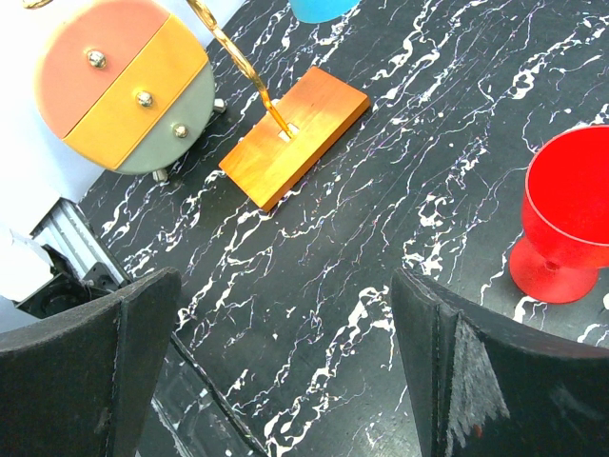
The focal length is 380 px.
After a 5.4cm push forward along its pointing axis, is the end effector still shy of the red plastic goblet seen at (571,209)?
yes
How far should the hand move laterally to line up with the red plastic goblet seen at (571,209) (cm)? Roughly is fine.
That's 22cm to the right.
